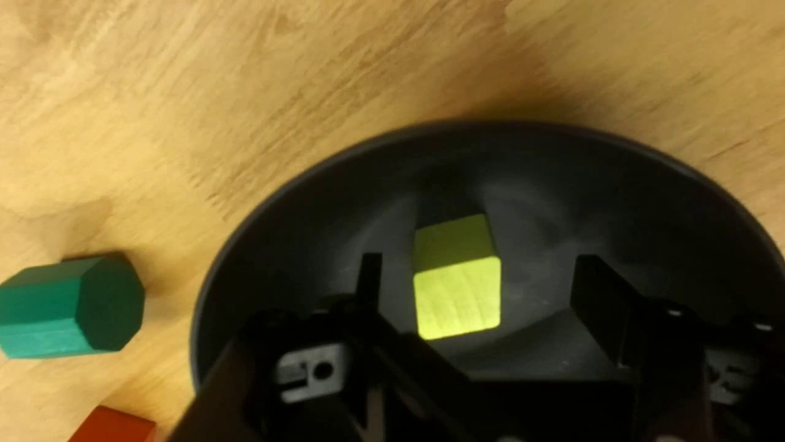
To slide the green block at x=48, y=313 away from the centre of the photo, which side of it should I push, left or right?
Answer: right
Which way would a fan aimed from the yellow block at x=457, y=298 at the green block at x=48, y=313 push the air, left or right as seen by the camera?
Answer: left
